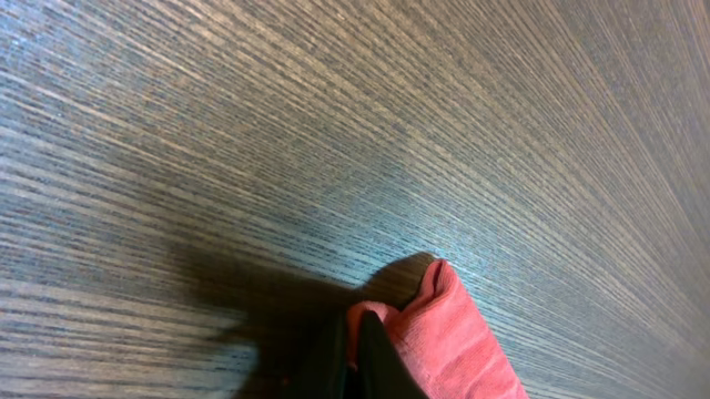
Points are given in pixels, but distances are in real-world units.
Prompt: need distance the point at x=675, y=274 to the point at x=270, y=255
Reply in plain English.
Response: The real-world distance between the point at x=675, y=274 and the point at x=270, y=255 is approximately 296 mm.

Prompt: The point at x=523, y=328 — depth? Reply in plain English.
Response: From the viewpoint of this photo, the point at x=523, y=328 is 158 mm away.

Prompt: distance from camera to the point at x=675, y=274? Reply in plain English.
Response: The camera is separated from the point at x=675, y=274 by 250 mm.

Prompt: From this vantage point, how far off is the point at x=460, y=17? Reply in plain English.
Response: From the lens, the point at x=460, y=17 is about 113 mm away.

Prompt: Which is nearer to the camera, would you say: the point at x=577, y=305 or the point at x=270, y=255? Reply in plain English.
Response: The point at x=577, y=305 and the point at x=270, y=255 differ in depth, and the closer of them is the point at x=270, y=255.

